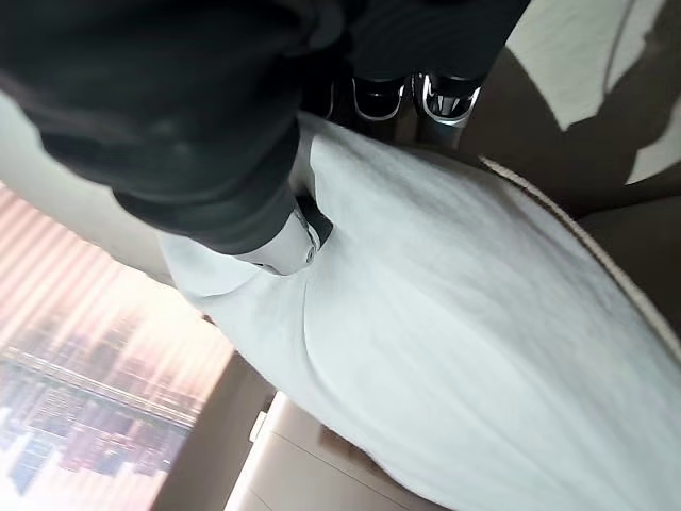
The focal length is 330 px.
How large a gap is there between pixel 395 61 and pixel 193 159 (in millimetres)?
63

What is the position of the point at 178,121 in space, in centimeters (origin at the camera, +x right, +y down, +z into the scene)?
(-2.7, -2.7, 6.2)

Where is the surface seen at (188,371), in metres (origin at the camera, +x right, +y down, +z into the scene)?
(-0.686, 0.505, 1.710)

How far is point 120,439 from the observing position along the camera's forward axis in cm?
150.3

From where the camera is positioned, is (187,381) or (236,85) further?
(187,381)

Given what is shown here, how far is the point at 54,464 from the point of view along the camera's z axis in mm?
1354

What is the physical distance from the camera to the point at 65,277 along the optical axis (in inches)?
56.66

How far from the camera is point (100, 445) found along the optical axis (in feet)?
4.784

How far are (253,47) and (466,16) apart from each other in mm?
66

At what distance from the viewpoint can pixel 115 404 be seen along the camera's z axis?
4.968 feet

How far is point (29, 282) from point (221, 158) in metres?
1.734

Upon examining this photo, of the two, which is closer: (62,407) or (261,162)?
(261,162)

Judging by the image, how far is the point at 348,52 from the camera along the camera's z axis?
3.59 inches

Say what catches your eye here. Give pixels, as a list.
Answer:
- cloth [458, 310]

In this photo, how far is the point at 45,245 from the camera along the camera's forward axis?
4.582 feet

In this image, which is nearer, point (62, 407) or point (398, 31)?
point (398, 31)

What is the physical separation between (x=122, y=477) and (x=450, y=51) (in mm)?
1922

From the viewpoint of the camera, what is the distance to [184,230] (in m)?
0.084
